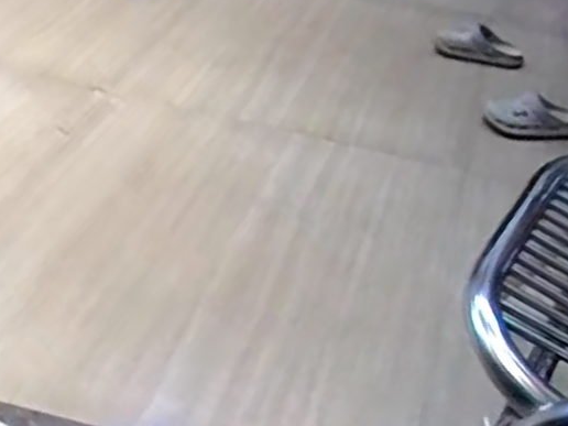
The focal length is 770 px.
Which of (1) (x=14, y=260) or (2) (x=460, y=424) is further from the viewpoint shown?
(1) (x=14, y=260)

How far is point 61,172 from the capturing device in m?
1.41

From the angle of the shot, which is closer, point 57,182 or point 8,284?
point 8,284

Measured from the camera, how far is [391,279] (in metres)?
1.37

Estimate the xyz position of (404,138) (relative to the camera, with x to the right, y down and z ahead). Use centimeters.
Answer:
(28.5, -17.7, 179.5)

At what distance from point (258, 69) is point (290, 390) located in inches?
41.03

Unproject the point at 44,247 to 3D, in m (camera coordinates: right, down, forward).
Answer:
(-0.394, 0.057, 1.303)

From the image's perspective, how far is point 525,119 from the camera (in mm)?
1792

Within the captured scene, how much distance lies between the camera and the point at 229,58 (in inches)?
77.96

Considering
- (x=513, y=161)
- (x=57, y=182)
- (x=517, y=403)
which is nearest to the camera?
(x=517, y=403)

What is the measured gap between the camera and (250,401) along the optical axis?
119.2 centimetres

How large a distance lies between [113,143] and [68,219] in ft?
0.75

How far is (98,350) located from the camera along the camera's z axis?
1223 millimetres

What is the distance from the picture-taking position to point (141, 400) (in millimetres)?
1181

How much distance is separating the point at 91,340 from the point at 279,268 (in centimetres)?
35.2

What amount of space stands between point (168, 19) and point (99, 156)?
503 millimetres

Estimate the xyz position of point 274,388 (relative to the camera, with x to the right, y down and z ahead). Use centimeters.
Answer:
(-1.4, 27.6, 120.8)

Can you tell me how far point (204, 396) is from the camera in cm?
119.6

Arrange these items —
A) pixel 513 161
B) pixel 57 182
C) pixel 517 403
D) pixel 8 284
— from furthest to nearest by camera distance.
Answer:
pixel 513 161
pixel 57 182
pixel 8 284
pixel 517 403

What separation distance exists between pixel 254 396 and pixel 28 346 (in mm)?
358

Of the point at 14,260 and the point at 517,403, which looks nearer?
the point at 517,403

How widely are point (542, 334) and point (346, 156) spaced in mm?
934

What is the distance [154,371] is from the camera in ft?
3.99
